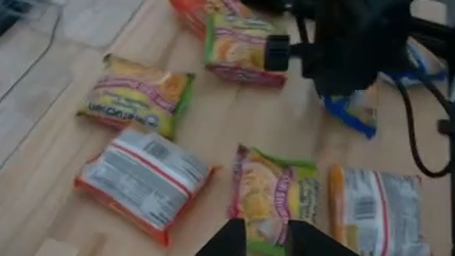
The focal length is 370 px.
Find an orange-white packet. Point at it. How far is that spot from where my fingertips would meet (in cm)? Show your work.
Where the fingertips would meet: pixel (269, 237), depth: about 11.0 cm
Orange-white packet: pixel (144, 178), depth: about 43.1 cm
Forward = object depth - fingertip depth = 43.1 - 11.0 = 32.1 cm
Right of the fingertips: about -11.5 cm
Down from the fingertips: about -1.2 cm
Total distance = sqrt(forward^2 + right^2 + down^2) = sqrt(32.1^2 + (-11.5)^2 + (-1.2)^2) = 34.1 cm
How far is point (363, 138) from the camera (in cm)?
55.8
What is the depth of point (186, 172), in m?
0.45
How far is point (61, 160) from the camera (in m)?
0.48
